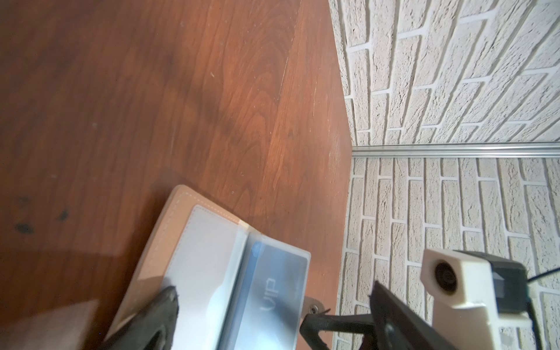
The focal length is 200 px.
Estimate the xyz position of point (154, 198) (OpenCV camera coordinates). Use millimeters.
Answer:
(-58, 8, 95)

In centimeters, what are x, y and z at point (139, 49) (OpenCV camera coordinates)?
(-6.0, -5.4, 8.7)

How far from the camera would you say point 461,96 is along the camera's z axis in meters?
0.485

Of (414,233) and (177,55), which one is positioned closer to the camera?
(177,55)

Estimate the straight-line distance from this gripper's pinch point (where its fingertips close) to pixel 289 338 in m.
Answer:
0.100

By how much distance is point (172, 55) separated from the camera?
10.0 centimetres

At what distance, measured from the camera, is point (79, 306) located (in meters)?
0.072

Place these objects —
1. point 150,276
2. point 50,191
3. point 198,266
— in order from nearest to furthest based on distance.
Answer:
point 50,191
point 150,276
point 198,266

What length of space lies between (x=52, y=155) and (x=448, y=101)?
2.323 ft

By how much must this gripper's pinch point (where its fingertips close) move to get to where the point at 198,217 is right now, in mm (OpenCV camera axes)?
(-44, -31, 15)

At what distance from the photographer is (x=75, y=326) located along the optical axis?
71 millimetres

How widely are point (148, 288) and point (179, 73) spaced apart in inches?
3.93

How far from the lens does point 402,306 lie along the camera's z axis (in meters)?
0.073

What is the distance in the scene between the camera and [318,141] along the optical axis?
1.106ft

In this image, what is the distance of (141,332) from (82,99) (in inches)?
3.19

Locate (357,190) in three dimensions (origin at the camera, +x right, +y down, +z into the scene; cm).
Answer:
(31.9, 3.7, 76.1)

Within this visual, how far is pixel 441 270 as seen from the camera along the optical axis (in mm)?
141

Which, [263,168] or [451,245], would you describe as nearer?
[263,168]

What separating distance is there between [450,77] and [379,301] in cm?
57.0

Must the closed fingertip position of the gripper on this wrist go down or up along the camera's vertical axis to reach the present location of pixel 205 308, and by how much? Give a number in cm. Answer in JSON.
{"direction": "down", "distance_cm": 2.3}

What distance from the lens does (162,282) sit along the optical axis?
0.094 meters

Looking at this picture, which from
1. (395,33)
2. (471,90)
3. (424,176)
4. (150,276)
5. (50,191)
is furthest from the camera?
(424,176)

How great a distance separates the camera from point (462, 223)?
60.0 centimetres

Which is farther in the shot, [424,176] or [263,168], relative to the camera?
[424,176]

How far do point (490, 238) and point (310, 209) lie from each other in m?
0.624

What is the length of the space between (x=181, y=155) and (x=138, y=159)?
22 millimetres

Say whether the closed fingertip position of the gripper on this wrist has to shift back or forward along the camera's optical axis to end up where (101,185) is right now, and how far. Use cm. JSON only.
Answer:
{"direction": "back", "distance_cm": 1.9}
